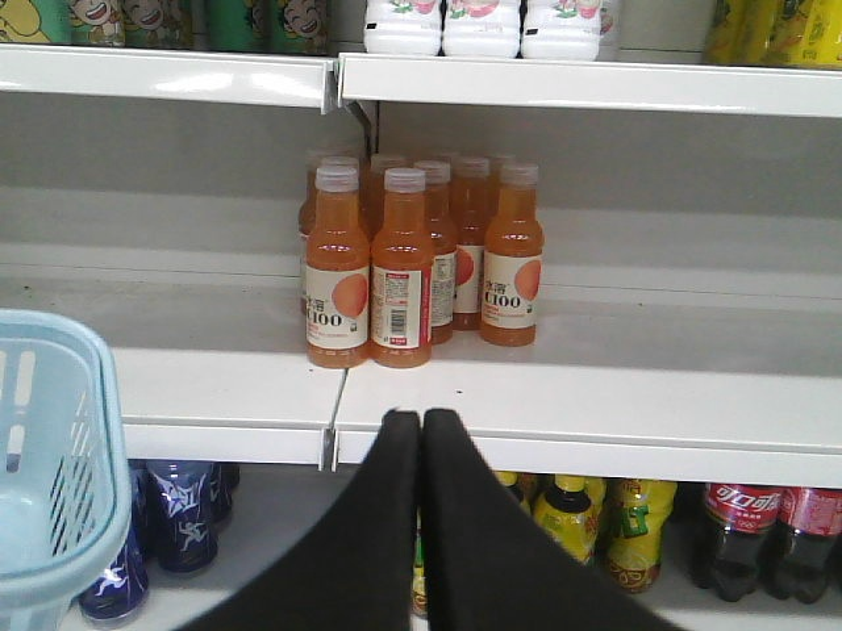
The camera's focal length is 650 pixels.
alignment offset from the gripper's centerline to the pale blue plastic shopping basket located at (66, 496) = Left: 8.0 inches, down: 7.0 inches.
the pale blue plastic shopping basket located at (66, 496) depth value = 15.2 inches.
